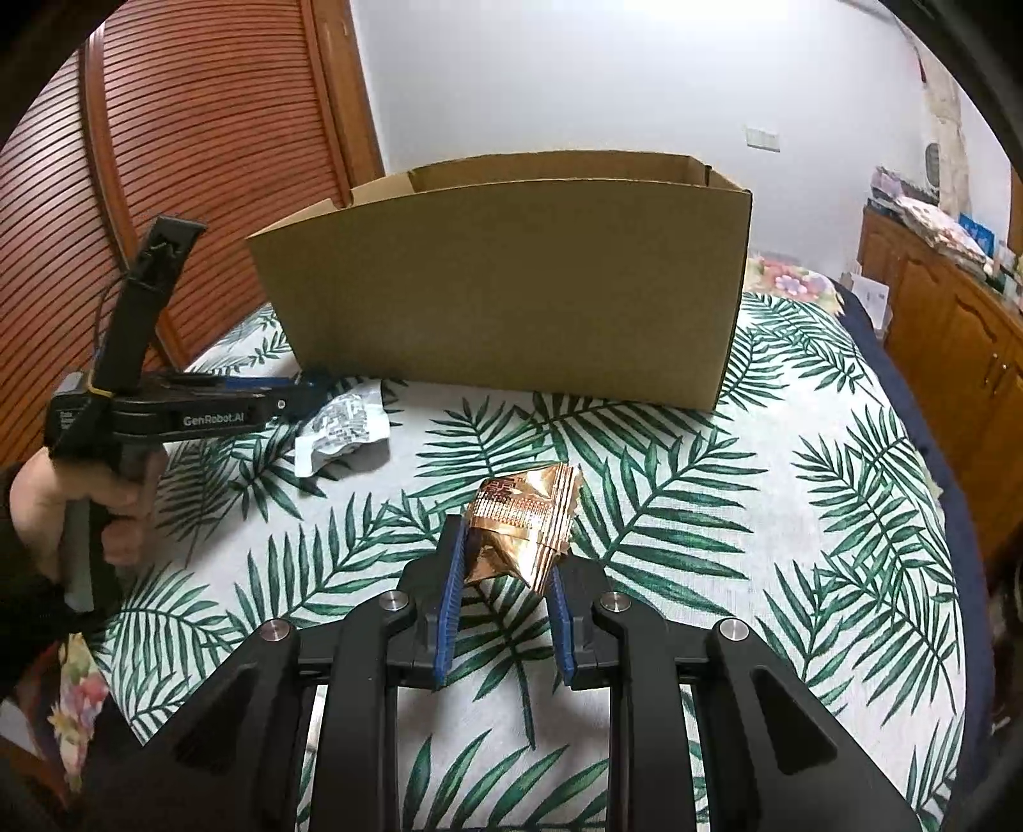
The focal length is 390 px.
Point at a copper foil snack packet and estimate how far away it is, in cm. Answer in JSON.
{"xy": [520, 518], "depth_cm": 9.9}
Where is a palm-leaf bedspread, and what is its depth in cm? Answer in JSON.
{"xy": [786, 509], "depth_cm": 14.6}
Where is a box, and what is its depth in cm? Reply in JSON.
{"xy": [587, 272], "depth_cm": 16.8}
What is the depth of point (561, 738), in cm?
9.9
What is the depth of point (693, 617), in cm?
12.3
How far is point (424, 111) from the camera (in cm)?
154.0
